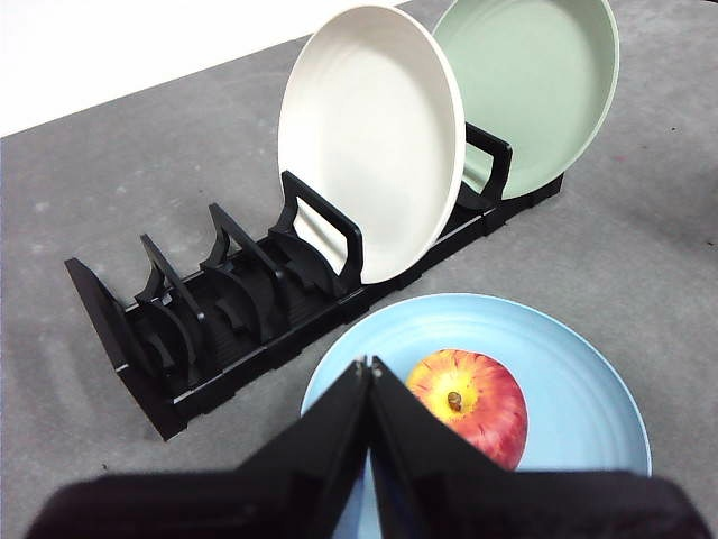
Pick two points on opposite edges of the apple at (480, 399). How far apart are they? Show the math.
Real size ≈ 6.5 cm
Edge pixels: (425, 357), (526, 435)
Size in pixels = √((526 - 425)² + (435 - 357)²) = 128 px
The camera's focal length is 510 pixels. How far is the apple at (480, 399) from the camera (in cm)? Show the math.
Depth = focal length · real size / size in pixels = 510 · 6.5 / 128 = 25.9 cm
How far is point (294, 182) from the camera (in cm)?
40.9
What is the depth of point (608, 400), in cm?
31.7
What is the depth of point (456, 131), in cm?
32.4
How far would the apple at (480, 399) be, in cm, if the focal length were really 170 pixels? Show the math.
Depth = focal length · real size / size in pixels = 170 · 6.5 / 128 = 8.6 cm
